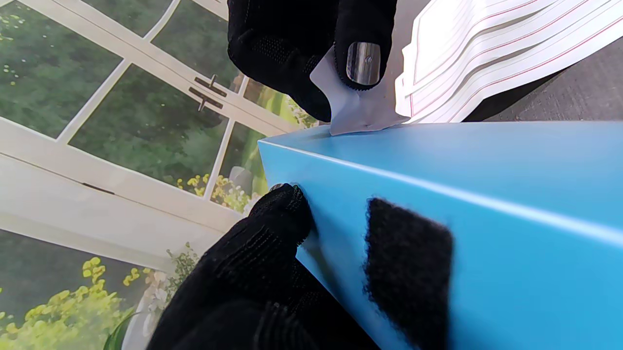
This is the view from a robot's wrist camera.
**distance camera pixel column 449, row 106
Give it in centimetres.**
Pixel column 449, row 106 sits about 26.9 centimetres away.

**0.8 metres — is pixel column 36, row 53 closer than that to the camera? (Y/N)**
Y.

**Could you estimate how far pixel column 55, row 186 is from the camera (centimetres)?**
That's 34.4 centimetres.

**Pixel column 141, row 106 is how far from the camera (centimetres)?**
Looks like 45.8 centimetres.

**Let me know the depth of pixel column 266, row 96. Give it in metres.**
Around 0.641 metres.

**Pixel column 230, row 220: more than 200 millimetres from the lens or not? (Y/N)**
Y.

